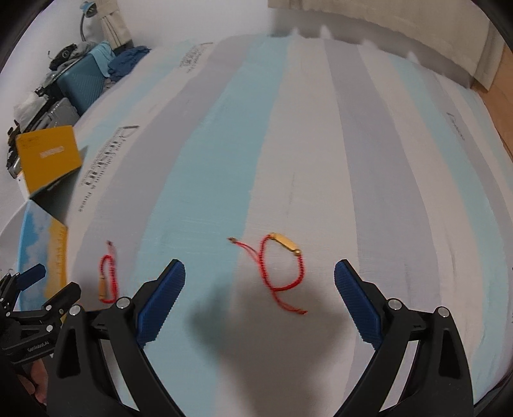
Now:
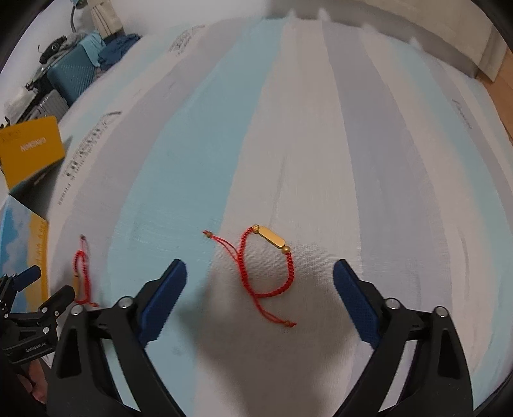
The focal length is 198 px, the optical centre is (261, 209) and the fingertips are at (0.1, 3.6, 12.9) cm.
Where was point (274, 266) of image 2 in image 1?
[288, 265]
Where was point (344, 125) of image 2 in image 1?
[345, 142]
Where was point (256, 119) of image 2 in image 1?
[269, 137]
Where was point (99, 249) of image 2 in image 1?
[127, 253]
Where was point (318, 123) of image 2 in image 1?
[323, 140]
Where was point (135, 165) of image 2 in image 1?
[159, 178]
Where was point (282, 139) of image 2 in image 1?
[292, 156]
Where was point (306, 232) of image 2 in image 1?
[313, 237]
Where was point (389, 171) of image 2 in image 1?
[384, 183]
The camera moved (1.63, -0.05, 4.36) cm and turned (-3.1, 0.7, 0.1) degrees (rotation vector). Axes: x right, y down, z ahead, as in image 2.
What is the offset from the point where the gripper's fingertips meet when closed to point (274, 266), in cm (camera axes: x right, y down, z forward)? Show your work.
Same point in image 1: (288, 265)
Lens distortion: too large to triangulate
Estimated depth ≈ 18.1 cm
Right of the camera ≈ 1.2 cm
Down from the camera ≈ 5.4 cm
Offset = (right, down, depth) - fingertips = (1.2, 5.4, 18.1) - (0.1, 3.6, 12.9) = (1.1, 1.8, 5.2) cm
Between the fingers? no
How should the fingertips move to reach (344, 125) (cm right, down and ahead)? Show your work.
Same point in image 1: (345, 142)
Lens distortion: too large to triangulate
Estimated depth ≈ 27.2 cm
Right of the camera ≈ 12.9 cm
Down from the camera ≈ -13.1 cm
Offset = (right, down, depth) - fingertips = (12.9, -13.1, 27.2) - (0.1, 3.6, 12.9) = (12.8, -16.7, 14.3) cm
Between the fingers? no
